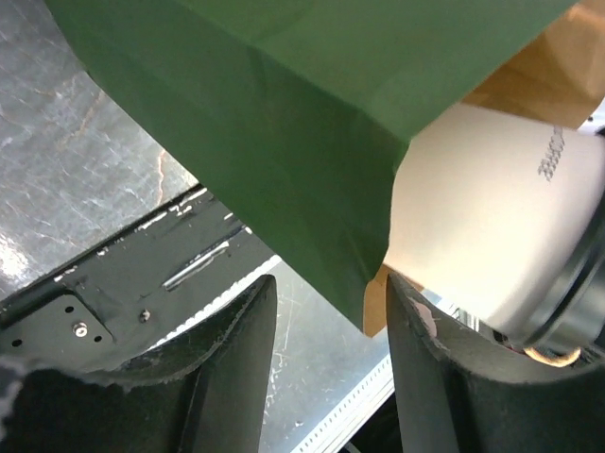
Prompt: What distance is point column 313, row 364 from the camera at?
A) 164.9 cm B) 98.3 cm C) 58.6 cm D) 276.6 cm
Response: C

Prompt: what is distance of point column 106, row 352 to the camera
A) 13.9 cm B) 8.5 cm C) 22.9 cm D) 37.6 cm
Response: D

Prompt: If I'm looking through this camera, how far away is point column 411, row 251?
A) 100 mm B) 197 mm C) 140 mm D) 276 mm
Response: C

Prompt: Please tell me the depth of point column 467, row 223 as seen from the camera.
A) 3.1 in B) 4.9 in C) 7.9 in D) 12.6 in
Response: B

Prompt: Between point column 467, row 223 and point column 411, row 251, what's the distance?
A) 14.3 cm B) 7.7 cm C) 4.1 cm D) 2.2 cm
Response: D

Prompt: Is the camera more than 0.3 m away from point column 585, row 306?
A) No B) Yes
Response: A

